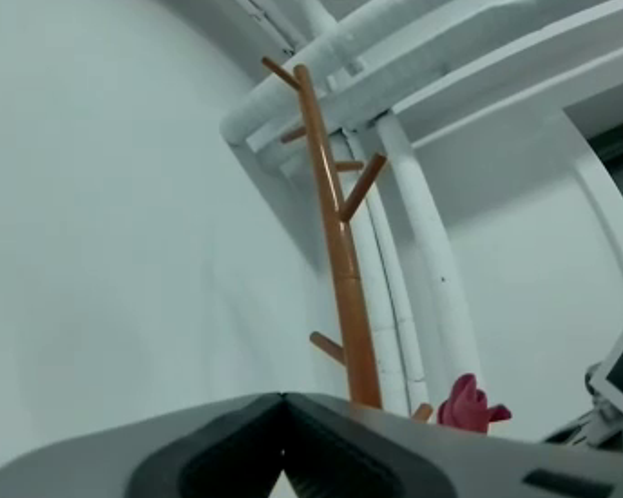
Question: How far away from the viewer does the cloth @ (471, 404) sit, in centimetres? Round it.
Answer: 16 centimeters

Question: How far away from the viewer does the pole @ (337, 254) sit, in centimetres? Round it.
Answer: 32 centimeters

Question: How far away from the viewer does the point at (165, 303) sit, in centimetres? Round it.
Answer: 54 centimeters

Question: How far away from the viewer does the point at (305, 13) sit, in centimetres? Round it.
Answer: 95 centimeters

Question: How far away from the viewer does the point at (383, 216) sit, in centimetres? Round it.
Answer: 83 centimeters

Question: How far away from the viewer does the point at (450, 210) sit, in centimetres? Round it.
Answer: 93 centimeters

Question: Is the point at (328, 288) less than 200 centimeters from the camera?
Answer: yes

